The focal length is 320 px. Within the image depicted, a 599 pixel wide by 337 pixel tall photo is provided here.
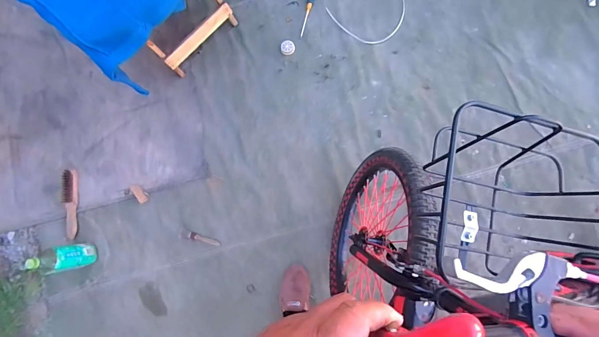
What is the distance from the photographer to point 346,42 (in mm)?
1123

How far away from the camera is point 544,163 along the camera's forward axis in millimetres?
1023

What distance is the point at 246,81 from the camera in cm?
116.2

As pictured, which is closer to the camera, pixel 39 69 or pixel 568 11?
pixel 568 11

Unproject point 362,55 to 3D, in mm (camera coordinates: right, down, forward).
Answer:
(226, -405, 1140)

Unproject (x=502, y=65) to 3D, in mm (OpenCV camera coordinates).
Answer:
(690, -352, 1080)

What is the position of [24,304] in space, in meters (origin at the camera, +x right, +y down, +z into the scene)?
(-1.005, 0.495, 1.159)

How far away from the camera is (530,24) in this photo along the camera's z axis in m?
1.085

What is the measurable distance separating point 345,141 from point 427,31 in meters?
0.473

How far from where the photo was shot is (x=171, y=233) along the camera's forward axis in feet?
3.777

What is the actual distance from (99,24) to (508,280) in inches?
34.32

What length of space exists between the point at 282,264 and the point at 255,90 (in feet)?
2.079

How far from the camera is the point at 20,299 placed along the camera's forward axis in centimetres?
115.3

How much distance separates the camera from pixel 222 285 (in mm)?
1140

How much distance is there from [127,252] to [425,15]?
4.469 ft

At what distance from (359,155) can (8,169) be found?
131.8cm

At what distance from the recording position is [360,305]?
0.200 m

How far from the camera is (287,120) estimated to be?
113.1 centimetres

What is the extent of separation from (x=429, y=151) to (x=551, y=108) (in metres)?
0.421
